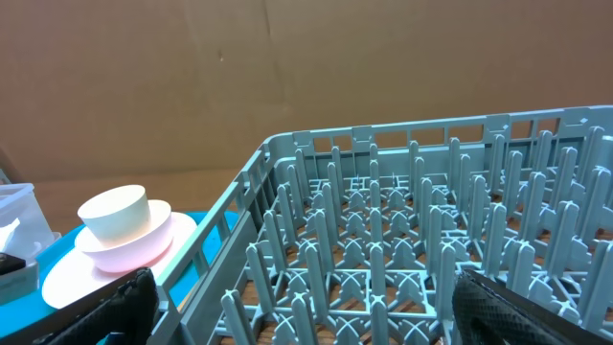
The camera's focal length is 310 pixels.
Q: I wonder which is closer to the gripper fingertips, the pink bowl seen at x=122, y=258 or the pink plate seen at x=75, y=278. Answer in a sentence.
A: It's the pink bowl that's closer.
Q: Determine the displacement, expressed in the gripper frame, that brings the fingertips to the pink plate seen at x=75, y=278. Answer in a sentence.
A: It's 282 mm left, 205 mm down and 215 mm forward.
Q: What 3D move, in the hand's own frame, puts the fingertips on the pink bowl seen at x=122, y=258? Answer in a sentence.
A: In the gripper's frame, the offset from the fingertips to the pink bowl seen at x=122, y=258 is 217 mm left, 174 mm down and 216 mm forward.
